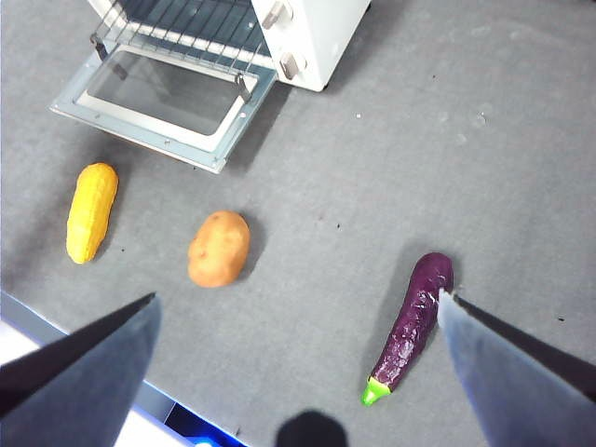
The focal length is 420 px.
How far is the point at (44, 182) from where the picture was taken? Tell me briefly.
About 23.8 in from the camera.

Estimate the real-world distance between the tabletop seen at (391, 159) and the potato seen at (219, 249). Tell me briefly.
About 9.2 in, straight-line.

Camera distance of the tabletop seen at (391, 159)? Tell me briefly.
Maybe 20.4 in.

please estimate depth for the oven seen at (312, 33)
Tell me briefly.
Estimated at 18.0 in.

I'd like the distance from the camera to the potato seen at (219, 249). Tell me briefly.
Estimated at 18.1 in.

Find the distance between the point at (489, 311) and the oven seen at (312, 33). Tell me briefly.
About 13.8 in apart.

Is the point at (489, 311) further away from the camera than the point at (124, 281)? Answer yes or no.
no

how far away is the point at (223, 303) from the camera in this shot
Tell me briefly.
It's about 19.5 in away.

